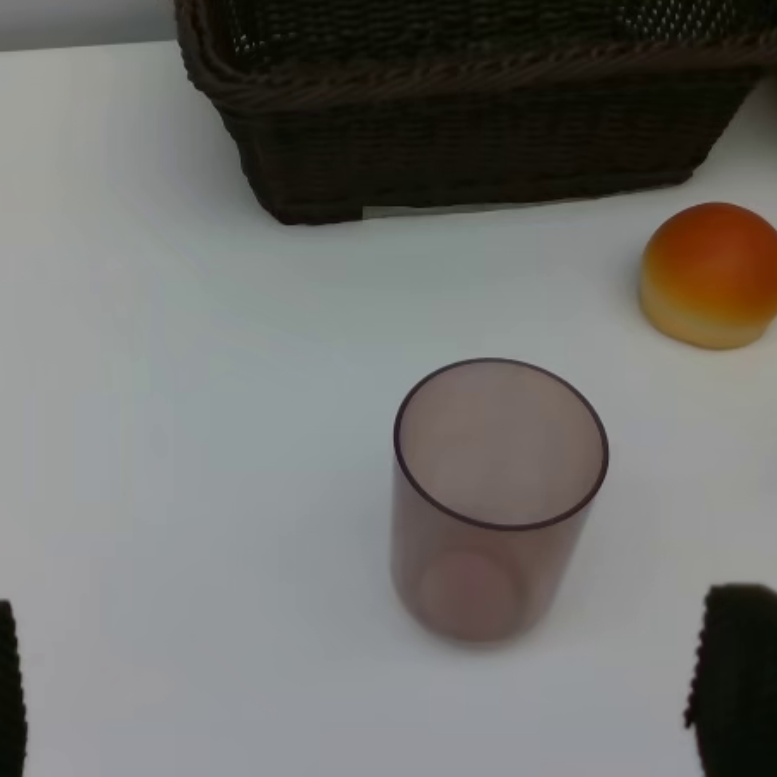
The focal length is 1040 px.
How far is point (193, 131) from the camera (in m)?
0.590
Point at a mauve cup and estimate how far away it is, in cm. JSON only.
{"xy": [501, 442], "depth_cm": 38.2}
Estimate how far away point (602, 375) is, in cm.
47.5
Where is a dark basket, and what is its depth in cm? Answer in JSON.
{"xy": [375, 79], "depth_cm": 45.4}
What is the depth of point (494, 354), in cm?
48.3
